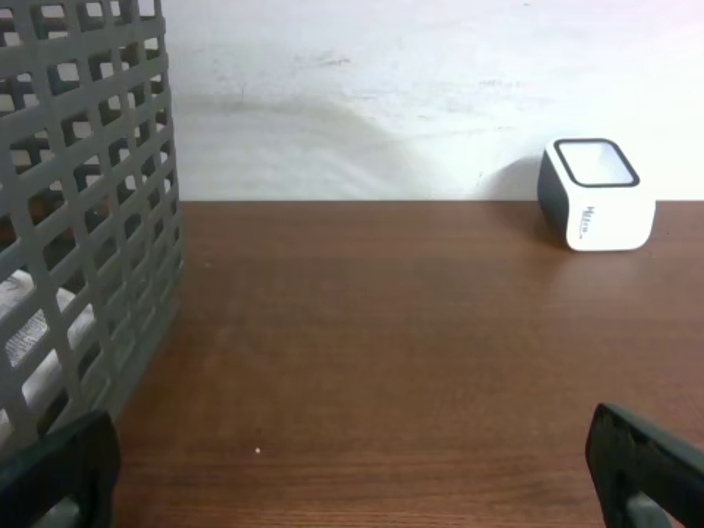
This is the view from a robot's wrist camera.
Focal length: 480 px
Q: What is the depth value of pixel x=211, y=59? In centimetres, please.
A: approx. 55.2 centimetres
Q: Is it pixel x=154, y=258 or pixel x=122, y=144 that's closer to the camera?
A: pixel x=122, y=144
Q: Need the closer of pixel x=464, y=445 and pixel x=509, y=140 to the camera.
A: pixel x=464, y=445
Q: distance camera pixel x=189, y=433
In centimetres, please.
A: approx. 30.7 centimetres
Q: How far off is pixel x=506, y=261 from whoever took this picture? In centimetres, please.
A: approx. 49.1 centimetres
Q: How far would I have to move to get from pixel x=154, y=258 to pixel x=464, y=445 in a straight line? In centimetres, please.
A: approx. 24.7 centimetres
Q: If I drew a straight line from pixel x=506, y=261 to pixel x=122, y=144, how long would it be? In centimetres, please.
A: approx. 37.0 centimetres
